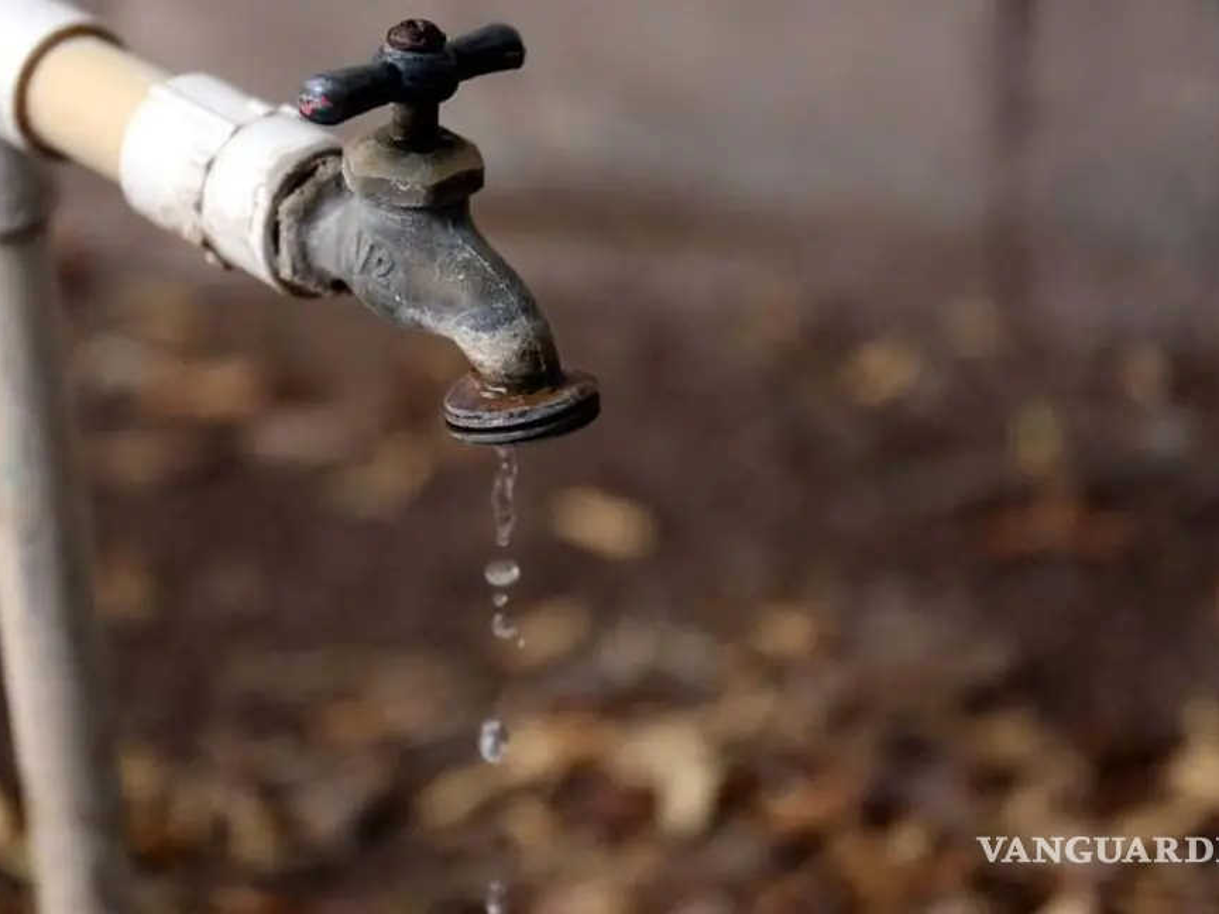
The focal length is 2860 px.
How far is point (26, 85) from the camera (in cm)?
54.3
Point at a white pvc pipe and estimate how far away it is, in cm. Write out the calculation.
Position in the image: (88, 99)
Opposite edges: (68, 158), (107, 41)
Span in pixels = √((107 - 68)² + (158 - 41)²) = 123 px
Real span ≈ 2.3 cm
Depth = focal length × real span / span in pixels = 2860 × 2.3 / 123 = 53.5 cm
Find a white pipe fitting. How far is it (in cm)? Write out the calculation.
Position in the image: (217, 167)
Opposite edges: (140, 107), (285, 287)
Span in pixels = √((285 - 140)² + (287 - 107)²) = 231 px
Real span ≈ 4.2 cm
Depth = focal length × real span / span in pixels = 2860 × 4.2 / 231 = 52.0 cm
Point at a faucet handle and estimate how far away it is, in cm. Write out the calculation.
Position in the image: (411, 76)
Opposite edges: (301, 114), (524, 40)
Span in pixels = √((524 - 301)² + (114 - 40)²) = 235 px
Real span ≈ 3.9 cm
Depth = focal length × real span / span in pixels = 2860 × 3.9 / 235 = 47.5 cm
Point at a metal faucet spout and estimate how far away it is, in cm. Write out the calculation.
Position in the image: (429, 234)
Opposite edges: (357, 65), (517, 439)
Span in pixels = √((517 - 357)² + (439 - 65)²) = 407 px
Real span ≈ 6.9 cm
Depth = focal length × real span / span in pixels = 2860 × 6.9 / 407 = 48.5 cm
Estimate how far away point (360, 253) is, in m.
0.495
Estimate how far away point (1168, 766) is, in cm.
77.8
